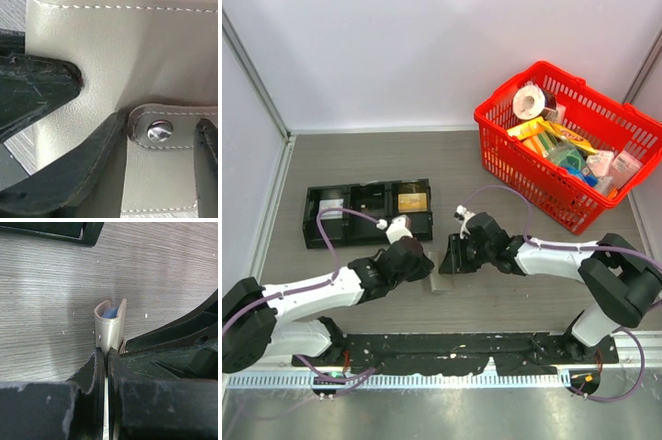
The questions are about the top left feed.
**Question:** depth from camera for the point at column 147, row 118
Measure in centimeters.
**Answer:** 14.1 centimeters

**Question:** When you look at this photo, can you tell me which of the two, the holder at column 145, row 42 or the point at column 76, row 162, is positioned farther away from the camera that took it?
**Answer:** the holder at column 145, row 42

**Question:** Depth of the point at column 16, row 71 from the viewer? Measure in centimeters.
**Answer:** 12.8 centimeters

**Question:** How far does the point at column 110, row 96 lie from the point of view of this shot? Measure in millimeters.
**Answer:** 141 millimeters

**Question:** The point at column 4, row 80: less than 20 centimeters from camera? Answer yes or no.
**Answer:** yes

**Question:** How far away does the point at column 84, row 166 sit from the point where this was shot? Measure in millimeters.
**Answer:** 96 millimeters

